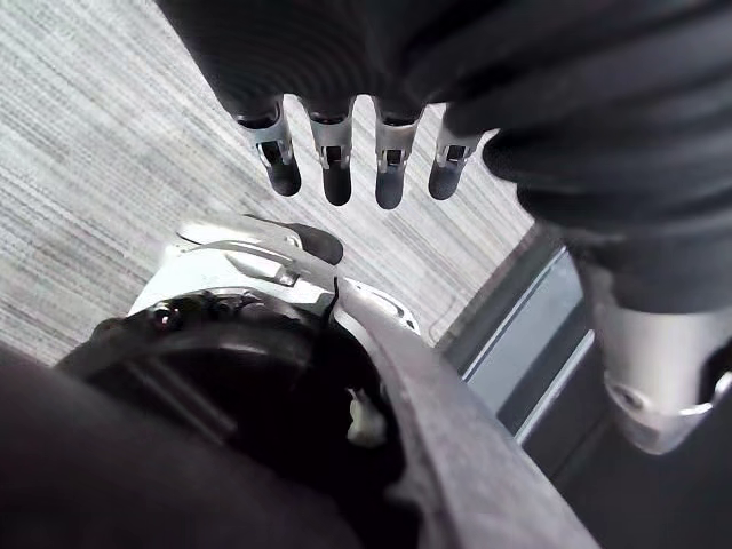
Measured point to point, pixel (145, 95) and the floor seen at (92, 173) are 0.132 m apart.
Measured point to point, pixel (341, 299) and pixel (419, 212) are 0.518 m apart.
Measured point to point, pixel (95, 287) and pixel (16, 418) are 0.562 m apart.
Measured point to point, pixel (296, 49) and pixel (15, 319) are 0.655 m apart.
